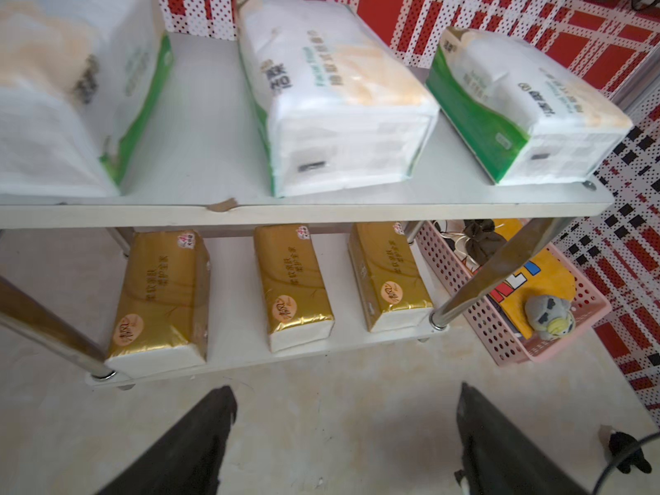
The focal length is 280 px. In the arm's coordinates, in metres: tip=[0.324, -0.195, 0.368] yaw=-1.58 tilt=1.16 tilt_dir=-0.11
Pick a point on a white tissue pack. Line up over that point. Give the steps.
White tissue pack: at (538, 126)
Going straight down, the gripper lands at: (281, 461)
Error right in the picture ≈ 0.116 m
Error up in the picture ≈ 0.140 m
Picture right, in the arm's axes = (cos(yaw), sin(yaw)) = (cos(-1.58), sin(-1.58)) = (-0.009, -1.000)
Picture up, in the arm's axes = (-sin(yaw), cos(yaw)) = (1.000, -0.009)
Move = error right · picture right + error up · picture up = 0.116 · (-0.009, -1.000) + 0.140 · (1.000, -0.009) = (0.139, -0.117) m
Goal = tip + move = (0.324, -0.195) + (0.139, -0.117) = (0.463, -0.312) m
Distance to move = √(0.139² + (-0.117)²) = 0.182 m
Already lined up (within 0.02 m)? 0.182 ≥ 0.02, so no
